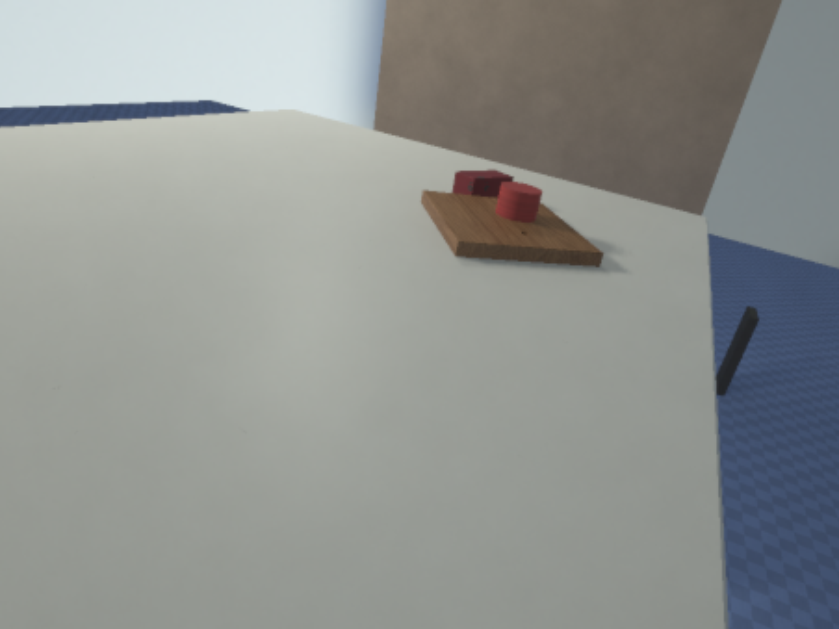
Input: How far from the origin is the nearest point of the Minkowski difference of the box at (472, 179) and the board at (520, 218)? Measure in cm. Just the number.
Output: 0.7
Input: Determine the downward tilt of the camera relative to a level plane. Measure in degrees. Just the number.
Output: 27
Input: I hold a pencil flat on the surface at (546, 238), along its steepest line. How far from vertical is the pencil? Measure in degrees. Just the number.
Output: 90
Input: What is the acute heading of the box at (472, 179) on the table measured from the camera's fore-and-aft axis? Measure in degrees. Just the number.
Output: 46
